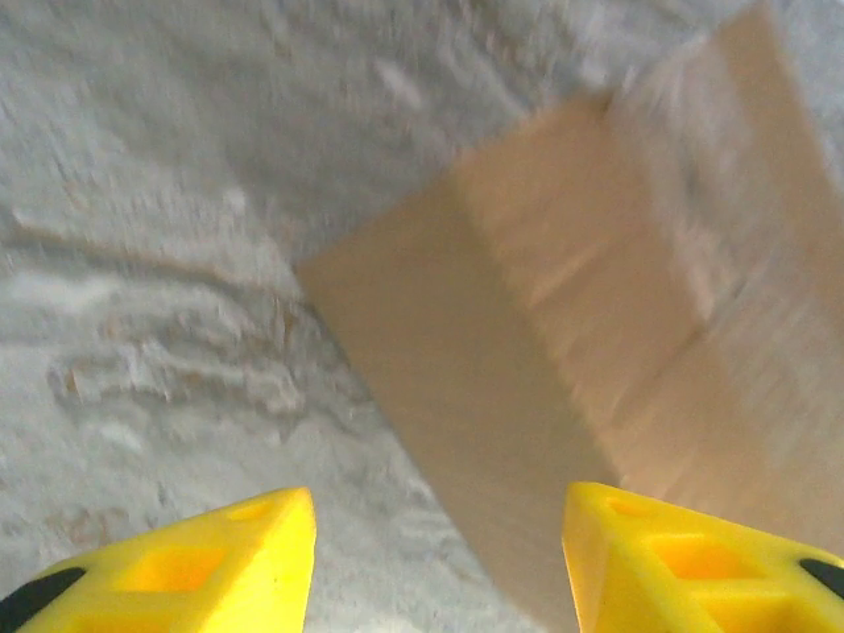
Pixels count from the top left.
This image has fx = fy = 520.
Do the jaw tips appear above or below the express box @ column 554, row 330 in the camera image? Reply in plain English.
The jaw tips appear below the express box @ column 554, row 330 in the camera image.

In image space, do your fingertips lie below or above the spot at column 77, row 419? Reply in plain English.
The fingertips appear below the spot at column 77, row 419 in the photo.

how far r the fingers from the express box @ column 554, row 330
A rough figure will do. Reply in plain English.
From the fingertips, the distance to the express box @ column 554, row 330 comes to 5 cm.

